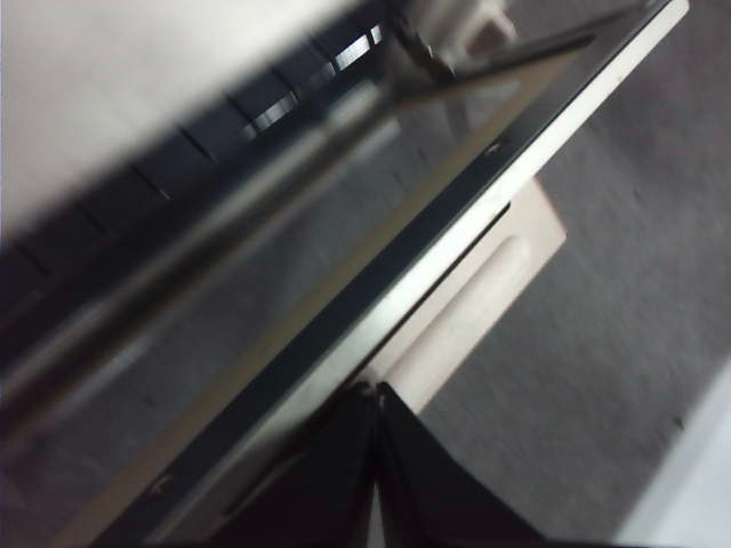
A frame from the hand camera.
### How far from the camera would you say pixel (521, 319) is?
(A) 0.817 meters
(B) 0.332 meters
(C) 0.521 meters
(B)

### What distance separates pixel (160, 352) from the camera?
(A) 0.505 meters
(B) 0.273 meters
(B)

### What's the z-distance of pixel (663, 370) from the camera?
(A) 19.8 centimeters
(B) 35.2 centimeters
(B)

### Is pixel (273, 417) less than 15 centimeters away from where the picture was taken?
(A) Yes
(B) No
(A)

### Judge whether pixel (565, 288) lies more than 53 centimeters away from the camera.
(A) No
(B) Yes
(A)

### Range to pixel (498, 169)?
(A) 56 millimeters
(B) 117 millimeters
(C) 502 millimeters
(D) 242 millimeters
(B)

